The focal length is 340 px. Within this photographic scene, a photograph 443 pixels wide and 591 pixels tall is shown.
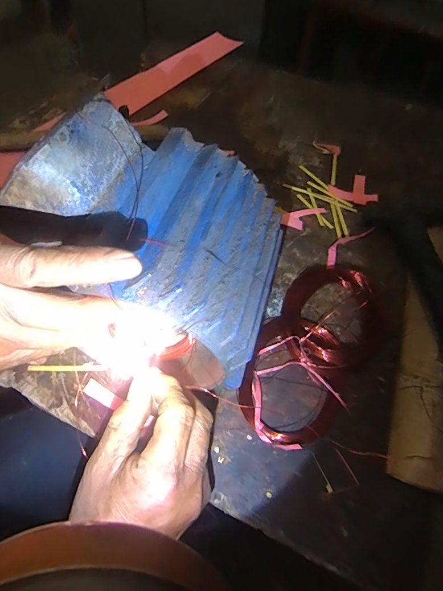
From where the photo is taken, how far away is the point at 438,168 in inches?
20.52

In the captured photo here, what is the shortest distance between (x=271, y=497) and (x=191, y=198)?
23.9 centimetres

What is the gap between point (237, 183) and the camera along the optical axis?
268 millimetres

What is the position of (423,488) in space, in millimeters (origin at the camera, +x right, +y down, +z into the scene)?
(160, 152, 268)

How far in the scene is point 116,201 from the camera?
8.54 inches

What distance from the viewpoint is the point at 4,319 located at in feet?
0.581

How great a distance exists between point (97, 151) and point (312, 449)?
0.283m

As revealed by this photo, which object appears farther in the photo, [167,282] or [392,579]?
[392,579]

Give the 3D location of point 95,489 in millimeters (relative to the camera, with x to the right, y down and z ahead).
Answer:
(-79, 122, 214)

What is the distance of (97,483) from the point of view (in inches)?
8.50

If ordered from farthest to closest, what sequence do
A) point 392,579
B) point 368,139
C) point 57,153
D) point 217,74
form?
point 217,74
point 368,139
point 392,579
point 57,153

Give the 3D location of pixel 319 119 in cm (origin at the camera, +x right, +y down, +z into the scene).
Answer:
(16.7, -30.0, 58.0)

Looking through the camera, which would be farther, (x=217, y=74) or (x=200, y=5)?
(x=200, y=5)

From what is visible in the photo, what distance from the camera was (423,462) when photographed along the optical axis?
0.905ft

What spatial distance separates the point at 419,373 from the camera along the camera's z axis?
1.054 feet

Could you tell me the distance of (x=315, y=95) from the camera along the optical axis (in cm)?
62.4

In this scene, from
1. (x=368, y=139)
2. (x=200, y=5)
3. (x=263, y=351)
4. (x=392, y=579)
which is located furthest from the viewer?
(x=200, y=5)

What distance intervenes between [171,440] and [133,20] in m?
1.646

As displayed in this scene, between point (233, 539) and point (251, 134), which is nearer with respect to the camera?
point (251, 134)

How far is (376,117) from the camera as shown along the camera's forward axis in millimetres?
583

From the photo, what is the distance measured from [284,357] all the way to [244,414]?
71mm

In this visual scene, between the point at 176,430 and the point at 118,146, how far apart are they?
0.615 ft

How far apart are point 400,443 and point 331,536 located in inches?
3.64
